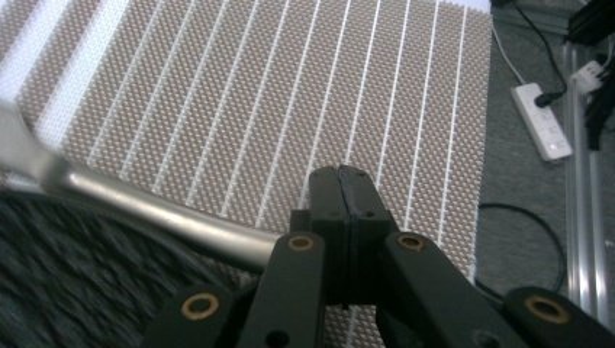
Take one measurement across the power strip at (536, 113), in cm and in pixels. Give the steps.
Real span ≈ 23.2 cm
Edges: (523, 86), (559, 159)
Apparent span = √((559 - 523)² + (159 - 86)²) = 81 px
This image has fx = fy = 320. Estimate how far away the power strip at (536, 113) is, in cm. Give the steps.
Distance from the camera = focal length · real span / apparent span = 320 · 23.2 / 81 = 91.7 cm
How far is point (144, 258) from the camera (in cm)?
8.3
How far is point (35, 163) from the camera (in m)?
0.107
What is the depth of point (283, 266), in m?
0.063
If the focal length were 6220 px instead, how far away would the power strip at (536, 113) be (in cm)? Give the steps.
Distance from the camera = focal length · real span / apparent span = 6220 · 23.2 / 81 = 1781.5 cm
